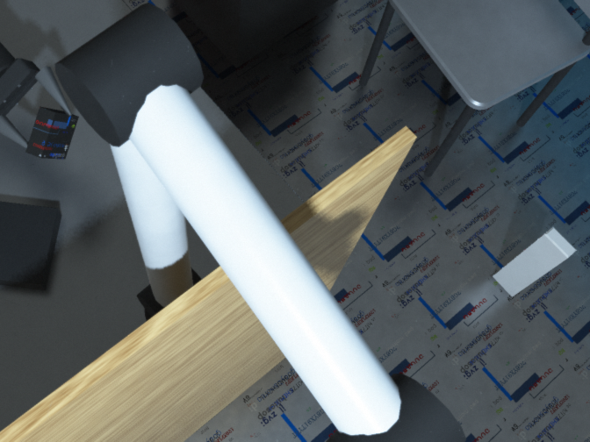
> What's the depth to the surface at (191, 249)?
1.29m
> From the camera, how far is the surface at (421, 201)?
2.34m
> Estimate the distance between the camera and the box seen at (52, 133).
1.10m
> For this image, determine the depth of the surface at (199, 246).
1.30m
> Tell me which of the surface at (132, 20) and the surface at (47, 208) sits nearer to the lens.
the surface at (132, 20)
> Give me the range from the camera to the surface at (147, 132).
0.57m
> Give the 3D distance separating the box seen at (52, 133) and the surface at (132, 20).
0.59m
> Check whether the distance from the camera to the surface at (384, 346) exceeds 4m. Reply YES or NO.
NO
